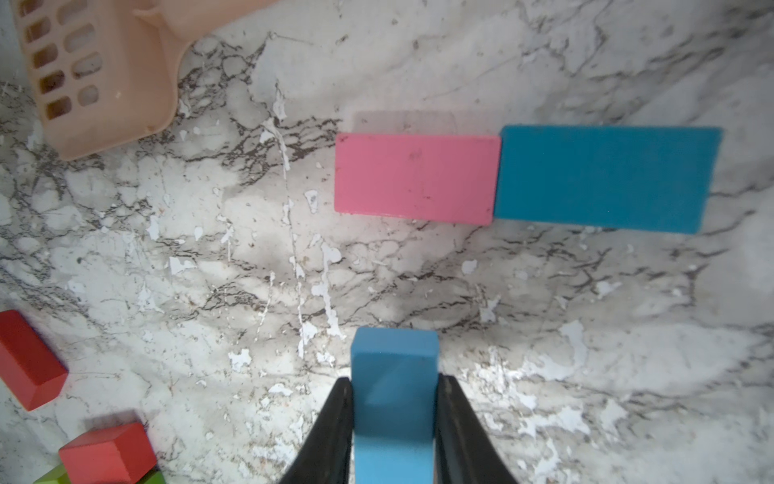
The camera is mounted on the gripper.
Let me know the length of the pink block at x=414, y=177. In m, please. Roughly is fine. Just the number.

0.06

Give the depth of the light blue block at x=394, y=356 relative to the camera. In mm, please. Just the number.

88

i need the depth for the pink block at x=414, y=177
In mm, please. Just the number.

99

